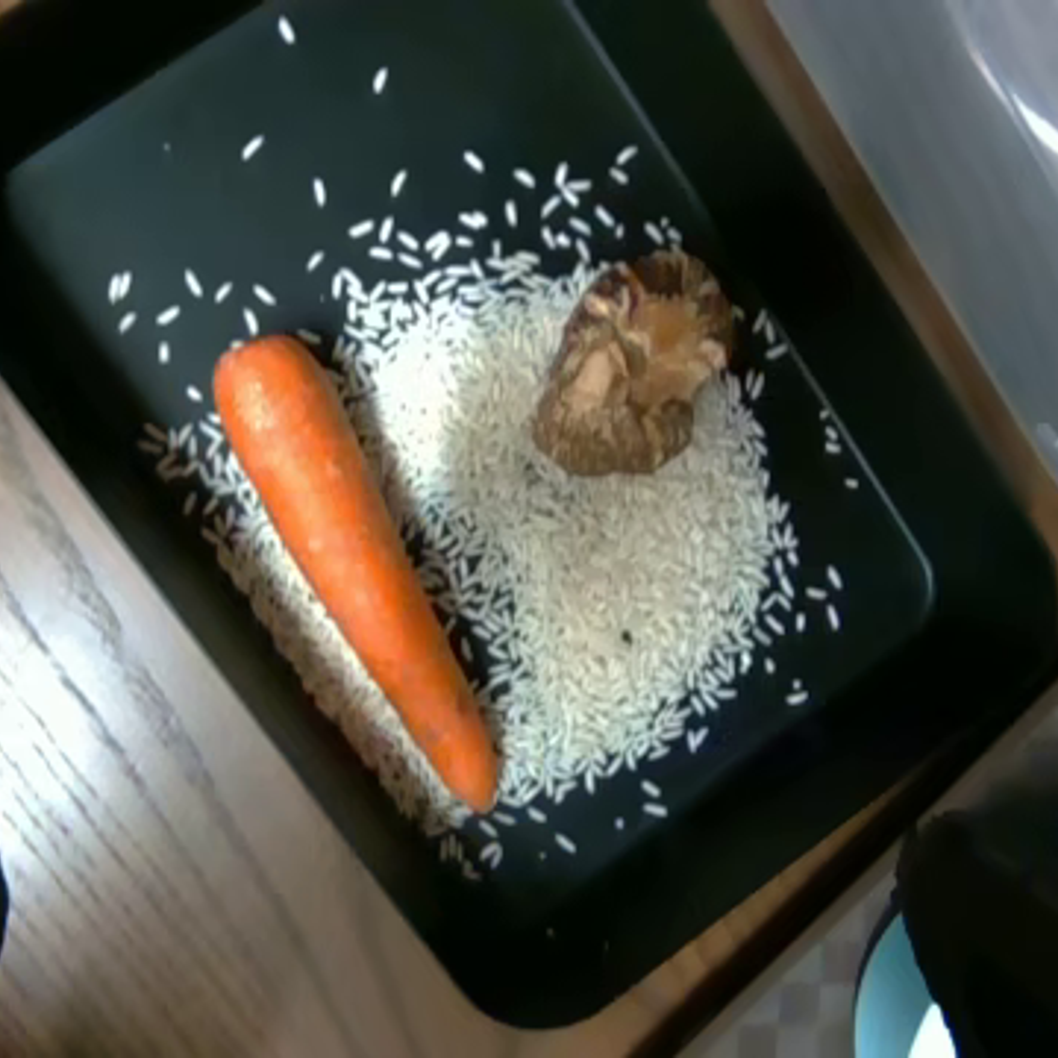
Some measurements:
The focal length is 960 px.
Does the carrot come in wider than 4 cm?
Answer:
No.
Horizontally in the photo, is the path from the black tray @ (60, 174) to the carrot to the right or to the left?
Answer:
Right.
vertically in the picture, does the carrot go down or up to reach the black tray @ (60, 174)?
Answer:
Up.
